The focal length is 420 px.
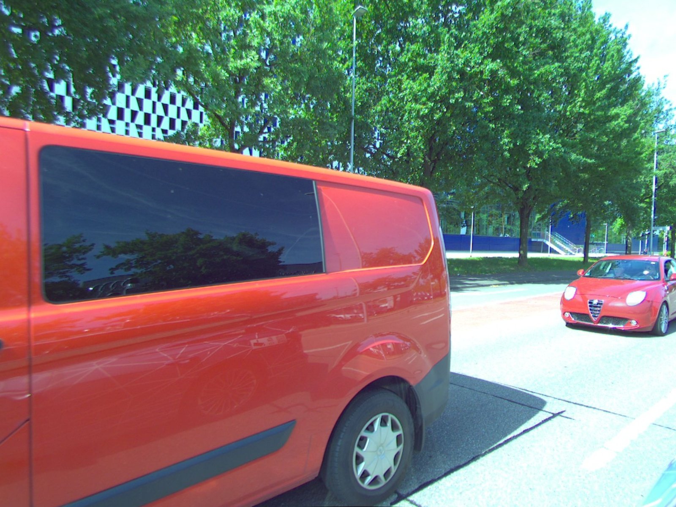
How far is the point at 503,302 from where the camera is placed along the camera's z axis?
38.7ft

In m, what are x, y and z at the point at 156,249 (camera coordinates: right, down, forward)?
(-0.76, -0.02, 1.80)

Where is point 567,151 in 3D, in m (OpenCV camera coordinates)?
(10.07, -4.32, 18.00)

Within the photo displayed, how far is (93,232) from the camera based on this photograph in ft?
5.74

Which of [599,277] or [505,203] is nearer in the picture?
[599,277]

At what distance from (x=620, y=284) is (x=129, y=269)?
8.45 m

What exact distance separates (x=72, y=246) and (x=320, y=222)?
1115 millimetres

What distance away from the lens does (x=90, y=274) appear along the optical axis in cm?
159

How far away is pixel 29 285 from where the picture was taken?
1.47m

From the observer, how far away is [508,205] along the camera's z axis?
25804mm

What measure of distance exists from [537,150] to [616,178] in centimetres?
1193

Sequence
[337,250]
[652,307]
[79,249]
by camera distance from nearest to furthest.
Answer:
[79,249] < [337,250] < [652,307]

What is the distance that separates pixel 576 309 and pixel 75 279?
840 cm

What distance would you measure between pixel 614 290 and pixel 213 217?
303 inches

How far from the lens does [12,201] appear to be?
58.8 inches

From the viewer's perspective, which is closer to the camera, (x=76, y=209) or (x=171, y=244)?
(x=76, y=209)

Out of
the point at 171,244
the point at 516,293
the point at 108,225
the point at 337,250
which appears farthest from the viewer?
the point at 516,293

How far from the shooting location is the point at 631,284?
24.5ft

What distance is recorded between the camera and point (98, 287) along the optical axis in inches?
69.1

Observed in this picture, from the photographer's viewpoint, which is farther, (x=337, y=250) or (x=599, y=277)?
(x=599, y=277)

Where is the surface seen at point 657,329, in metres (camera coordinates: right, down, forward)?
(5.73, 1.32, 7.34)

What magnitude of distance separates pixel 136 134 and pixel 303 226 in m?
0.84

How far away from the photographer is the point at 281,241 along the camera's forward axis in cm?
234
